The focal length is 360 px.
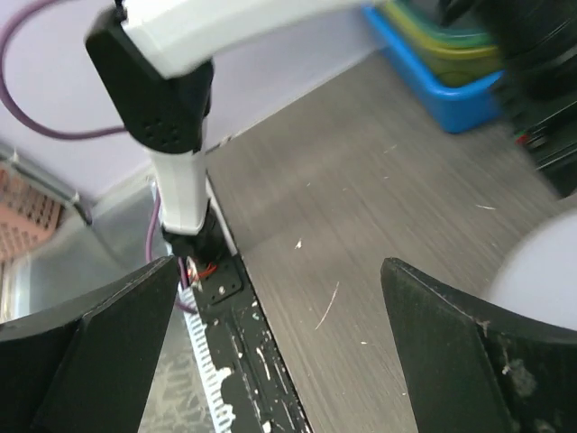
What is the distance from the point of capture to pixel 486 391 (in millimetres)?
72

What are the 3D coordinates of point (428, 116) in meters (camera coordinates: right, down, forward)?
(0.262, -0.188, 0.637)

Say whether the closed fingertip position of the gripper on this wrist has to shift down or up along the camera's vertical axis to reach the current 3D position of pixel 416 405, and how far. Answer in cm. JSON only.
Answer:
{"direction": "down", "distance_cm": 4.1}

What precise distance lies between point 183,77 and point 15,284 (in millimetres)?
783

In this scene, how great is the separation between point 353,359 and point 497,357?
1.484 ft

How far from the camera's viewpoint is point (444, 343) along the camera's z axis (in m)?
0.092

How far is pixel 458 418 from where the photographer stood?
3.32 inches

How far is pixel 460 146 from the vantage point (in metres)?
0.586

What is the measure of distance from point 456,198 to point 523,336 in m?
0.537

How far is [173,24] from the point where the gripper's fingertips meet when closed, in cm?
18.6

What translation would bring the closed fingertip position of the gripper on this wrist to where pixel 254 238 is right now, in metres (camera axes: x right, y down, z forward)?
(-0.050, 0.014, 0.487)

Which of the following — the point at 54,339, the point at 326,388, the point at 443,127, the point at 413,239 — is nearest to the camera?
the point at 54,339

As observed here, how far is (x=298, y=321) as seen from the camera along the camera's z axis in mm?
537

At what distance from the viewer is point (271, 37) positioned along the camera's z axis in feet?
2.340

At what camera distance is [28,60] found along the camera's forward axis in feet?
1.911

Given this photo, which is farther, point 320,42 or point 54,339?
point 320,42

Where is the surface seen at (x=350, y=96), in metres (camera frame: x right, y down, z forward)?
(0.137, -0.254, 0.725)

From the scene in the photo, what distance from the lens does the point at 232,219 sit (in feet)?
2.209

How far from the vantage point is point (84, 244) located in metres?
0.782

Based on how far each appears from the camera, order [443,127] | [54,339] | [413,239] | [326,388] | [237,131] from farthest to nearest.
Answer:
[237,131]
[443,127]
[413,239]
[326,388]
[54,339]

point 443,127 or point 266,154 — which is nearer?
point 443,127

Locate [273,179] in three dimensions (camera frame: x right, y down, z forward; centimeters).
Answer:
(-1.9, -7.9, 68.7)

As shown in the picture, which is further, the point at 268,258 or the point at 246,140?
the point at 246,140

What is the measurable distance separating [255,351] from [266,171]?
339 millimetres

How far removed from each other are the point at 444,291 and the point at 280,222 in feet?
1.759

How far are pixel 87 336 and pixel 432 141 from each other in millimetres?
631

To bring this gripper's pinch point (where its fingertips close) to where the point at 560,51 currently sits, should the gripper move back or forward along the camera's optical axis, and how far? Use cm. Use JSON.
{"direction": "forward", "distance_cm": 8.3}
